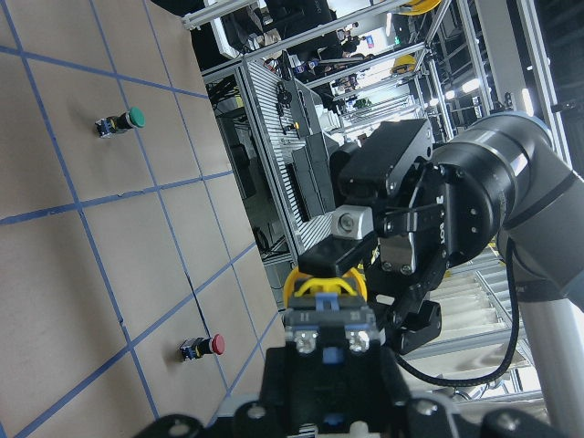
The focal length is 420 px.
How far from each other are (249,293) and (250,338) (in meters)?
0.131

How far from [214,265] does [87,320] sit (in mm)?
449

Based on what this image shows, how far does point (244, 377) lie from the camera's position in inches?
41.17

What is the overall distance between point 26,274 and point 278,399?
53.6 centimetres

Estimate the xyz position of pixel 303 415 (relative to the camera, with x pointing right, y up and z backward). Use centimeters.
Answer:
(0.3, -5.9, -12.7)

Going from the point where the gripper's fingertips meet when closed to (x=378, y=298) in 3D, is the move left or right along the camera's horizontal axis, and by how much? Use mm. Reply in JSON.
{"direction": "right", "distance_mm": 35}

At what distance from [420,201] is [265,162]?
1.736 m

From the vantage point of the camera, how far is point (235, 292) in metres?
1.128

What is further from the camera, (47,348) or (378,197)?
(47,348)

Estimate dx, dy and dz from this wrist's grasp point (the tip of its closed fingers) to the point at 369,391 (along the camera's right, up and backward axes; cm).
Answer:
(1.0, 0.5, 3.0)

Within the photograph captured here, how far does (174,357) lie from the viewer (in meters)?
0.794

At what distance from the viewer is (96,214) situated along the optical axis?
0.689 metres

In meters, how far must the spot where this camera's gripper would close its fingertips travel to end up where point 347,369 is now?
0.031

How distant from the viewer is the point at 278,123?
2.192m

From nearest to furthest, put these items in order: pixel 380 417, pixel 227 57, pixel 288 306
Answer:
pixel 380 417, pixel 288 306, pixel 227 57

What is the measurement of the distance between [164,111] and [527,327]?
0.869 m

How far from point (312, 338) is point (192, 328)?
0.796 meters

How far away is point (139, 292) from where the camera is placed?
74.3cm

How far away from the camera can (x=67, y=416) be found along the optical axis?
0.541 meters

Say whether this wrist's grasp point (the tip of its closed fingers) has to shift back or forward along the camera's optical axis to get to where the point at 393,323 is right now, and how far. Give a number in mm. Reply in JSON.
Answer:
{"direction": "forward", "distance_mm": 60}

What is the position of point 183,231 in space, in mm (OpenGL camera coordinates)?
(-247, -24, -945)

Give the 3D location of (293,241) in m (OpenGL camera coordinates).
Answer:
(-0.005, -0.096, -1.971)

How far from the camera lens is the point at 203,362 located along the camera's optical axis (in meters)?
0.888

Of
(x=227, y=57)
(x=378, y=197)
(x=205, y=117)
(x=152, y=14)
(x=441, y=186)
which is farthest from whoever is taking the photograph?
(x=227, y=57)

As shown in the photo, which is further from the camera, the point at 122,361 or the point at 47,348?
the point at 122,361

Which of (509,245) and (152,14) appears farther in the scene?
(152,14)

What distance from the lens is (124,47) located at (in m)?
0.910
